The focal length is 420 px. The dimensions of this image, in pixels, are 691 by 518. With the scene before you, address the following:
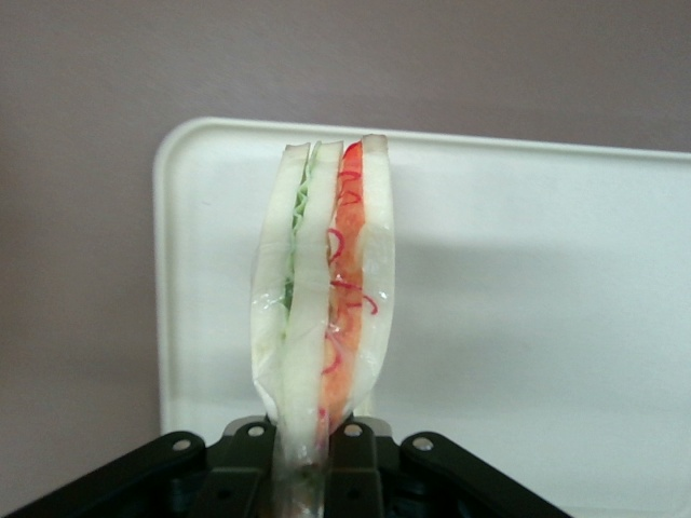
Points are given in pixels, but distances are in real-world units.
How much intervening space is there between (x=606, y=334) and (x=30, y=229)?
1.204 feet

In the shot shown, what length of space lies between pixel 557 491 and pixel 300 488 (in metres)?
0.26

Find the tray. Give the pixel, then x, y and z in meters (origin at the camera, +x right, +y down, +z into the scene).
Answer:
(518, 313), at (0.108, 0.031, 0.265)

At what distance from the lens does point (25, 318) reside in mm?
265

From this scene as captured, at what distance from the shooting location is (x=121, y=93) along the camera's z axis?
9.35 inches

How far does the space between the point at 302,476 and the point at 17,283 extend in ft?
0.81

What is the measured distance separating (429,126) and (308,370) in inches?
6.79

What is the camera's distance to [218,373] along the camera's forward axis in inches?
10.75

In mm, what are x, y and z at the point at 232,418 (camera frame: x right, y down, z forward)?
(-78, 103, 280)

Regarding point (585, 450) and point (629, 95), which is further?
point (585, 450)

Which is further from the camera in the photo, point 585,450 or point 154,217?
point 585,450

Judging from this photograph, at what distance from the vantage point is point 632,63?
23.6 centimetres

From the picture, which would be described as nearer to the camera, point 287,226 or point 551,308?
point 287,226

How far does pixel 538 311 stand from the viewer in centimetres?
26.5

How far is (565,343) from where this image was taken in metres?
0.27

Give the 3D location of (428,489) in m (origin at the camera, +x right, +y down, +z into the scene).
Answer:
(0.019, 0.055, 0.102)

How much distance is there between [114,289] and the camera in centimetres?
26.2

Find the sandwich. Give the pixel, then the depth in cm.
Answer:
(324,291), 13.9 cm

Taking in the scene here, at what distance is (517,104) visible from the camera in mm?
240
